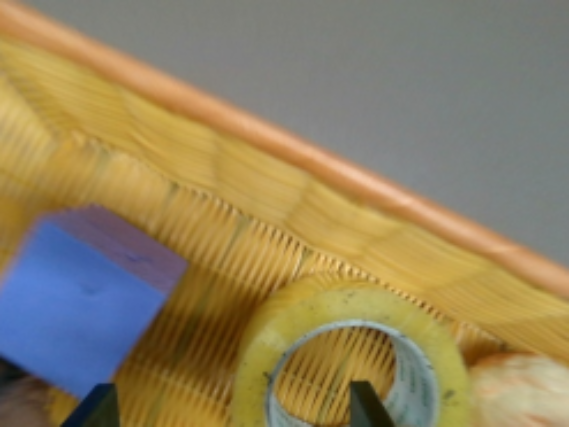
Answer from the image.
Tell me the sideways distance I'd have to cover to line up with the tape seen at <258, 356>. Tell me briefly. Roughly 1.0 cm to the right.
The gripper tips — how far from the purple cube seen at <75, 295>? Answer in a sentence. That's about 7.7 cm.
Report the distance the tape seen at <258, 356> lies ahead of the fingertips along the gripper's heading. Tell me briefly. Approx. 1.4 cm.
